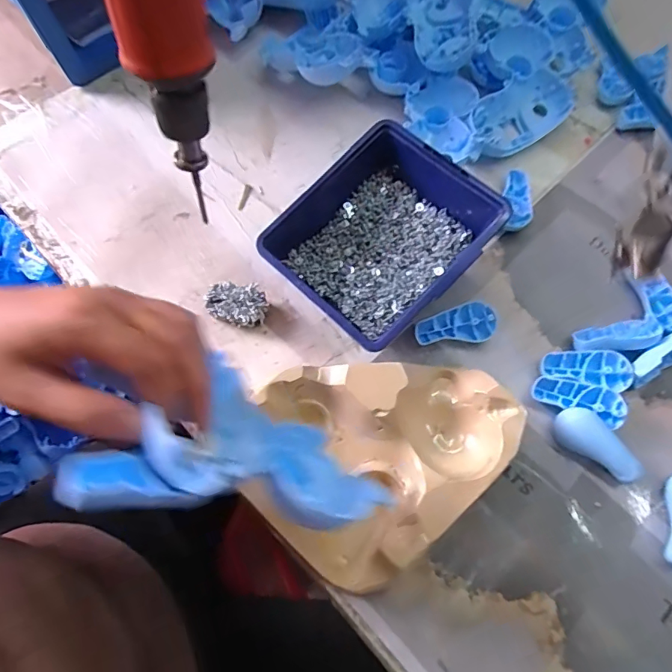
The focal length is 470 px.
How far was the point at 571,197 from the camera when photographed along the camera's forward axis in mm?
469

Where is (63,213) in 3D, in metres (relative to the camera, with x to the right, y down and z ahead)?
(-0.276, -0.124, 0.479)

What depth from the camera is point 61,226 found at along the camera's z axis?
1.560 ft

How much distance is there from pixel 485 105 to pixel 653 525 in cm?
40.5

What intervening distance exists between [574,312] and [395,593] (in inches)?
11.11

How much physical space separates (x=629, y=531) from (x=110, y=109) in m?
0.645

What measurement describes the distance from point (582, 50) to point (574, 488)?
0.448m

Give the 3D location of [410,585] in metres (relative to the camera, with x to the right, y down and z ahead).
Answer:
(0.054, 0.181, 0.343)

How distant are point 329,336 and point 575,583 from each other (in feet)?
0.867

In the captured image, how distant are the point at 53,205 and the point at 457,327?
1.385 ft

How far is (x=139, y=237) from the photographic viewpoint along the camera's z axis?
0.472 metres

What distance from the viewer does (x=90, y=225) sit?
47.6 centimetres

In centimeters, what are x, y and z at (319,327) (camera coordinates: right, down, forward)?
(-1.5, -0.8, 42.7)

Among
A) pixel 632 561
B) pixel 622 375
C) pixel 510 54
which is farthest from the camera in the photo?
pixel 510 54

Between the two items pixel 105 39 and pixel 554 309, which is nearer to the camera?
pixel 554 309

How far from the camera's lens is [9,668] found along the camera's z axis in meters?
0.222

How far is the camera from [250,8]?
54.5 cm

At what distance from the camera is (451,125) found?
1.588 ft

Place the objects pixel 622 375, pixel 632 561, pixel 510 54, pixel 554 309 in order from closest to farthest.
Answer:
pixel 632 561, pixel 622 375, pixel 554 309, pixel 510 54

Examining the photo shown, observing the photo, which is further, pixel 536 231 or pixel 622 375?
pixel 536 231

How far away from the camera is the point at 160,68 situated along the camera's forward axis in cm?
17.3

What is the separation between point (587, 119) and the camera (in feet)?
1.660

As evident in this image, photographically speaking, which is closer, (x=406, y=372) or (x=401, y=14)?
(x=406, y=372)
